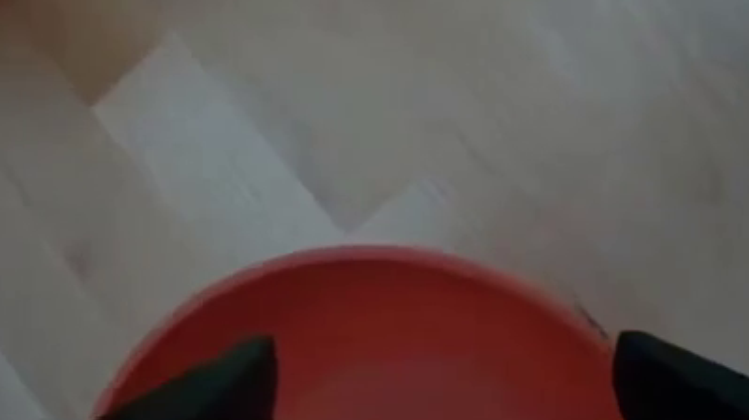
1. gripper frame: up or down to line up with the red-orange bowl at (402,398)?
Move the gripper down.
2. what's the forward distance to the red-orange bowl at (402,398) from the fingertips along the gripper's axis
Roughly 7.9 cm ahead of the tips.
